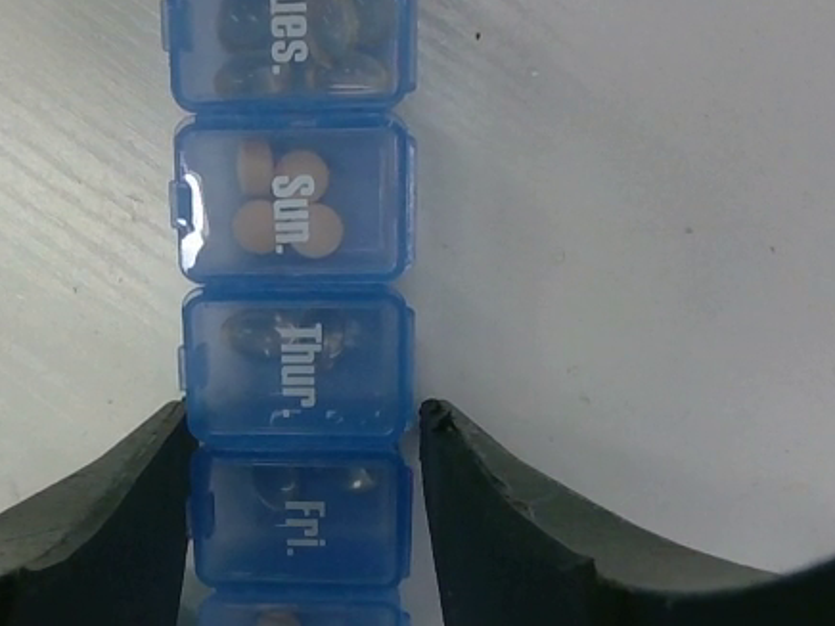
### Check the distance from my fingertips to the blue pill organiser at (282,20). Give it in millimetres.
about 73 mm

